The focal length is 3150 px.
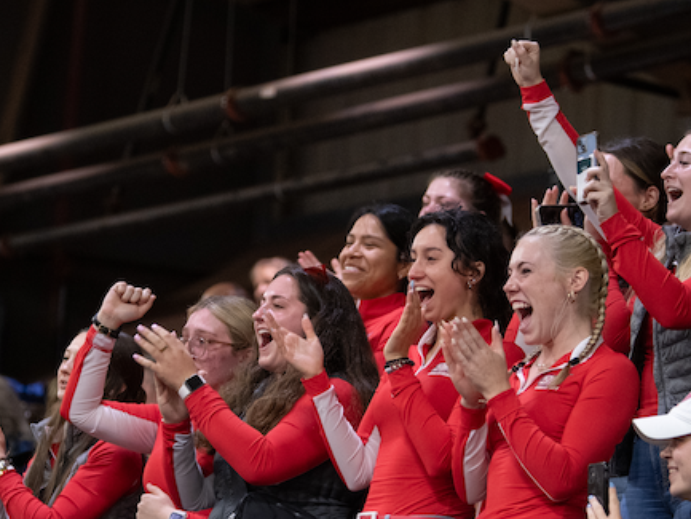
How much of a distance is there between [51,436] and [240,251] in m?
17.9

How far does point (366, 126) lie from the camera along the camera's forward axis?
64.1 feet

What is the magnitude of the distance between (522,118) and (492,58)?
538 cm

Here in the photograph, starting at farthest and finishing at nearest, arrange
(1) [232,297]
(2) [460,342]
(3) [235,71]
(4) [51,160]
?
(3) [235,71]
(4) [51,160]
(1) [232,297]
(2) [460,342]

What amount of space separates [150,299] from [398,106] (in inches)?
453

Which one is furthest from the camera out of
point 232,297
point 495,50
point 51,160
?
point 51,160

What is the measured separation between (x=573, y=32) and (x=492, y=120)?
25.6 ft

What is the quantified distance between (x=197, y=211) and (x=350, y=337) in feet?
47.6

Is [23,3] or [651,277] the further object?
[23,3]

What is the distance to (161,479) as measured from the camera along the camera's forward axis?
26.2 ft

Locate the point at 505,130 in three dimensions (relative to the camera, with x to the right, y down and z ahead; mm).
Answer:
(1190, -963, 23518)

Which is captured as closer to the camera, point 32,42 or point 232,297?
point 232,297

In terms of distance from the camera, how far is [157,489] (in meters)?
7.86

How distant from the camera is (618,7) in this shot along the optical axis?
15459 mm

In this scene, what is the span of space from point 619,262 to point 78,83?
16891mm

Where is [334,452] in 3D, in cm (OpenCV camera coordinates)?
(-3, 44, 713)

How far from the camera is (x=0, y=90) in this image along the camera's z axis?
906 inches

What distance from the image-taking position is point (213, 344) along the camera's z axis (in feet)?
26.7

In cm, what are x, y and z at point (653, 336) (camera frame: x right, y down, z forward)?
(72, 18, 739)

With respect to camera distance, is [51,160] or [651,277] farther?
[51,160]

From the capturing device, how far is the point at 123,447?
26.9 feet

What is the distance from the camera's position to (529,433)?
616 cm

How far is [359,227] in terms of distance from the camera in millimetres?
8619
